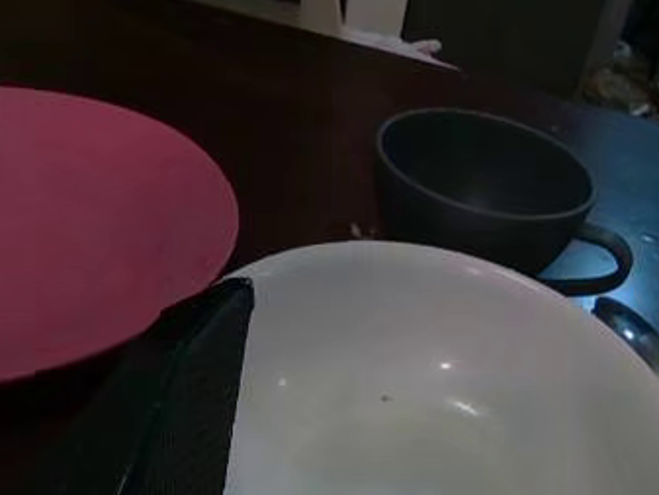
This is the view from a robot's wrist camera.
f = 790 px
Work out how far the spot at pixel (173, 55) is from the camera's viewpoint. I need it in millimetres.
518
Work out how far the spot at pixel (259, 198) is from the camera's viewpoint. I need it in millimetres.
370
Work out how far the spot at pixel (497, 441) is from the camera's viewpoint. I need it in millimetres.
243
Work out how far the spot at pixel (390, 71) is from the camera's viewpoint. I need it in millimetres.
557
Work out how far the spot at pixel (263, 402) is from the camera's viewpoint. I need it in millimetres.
231
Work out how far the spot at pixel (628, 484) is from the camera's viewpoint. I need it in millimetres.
214
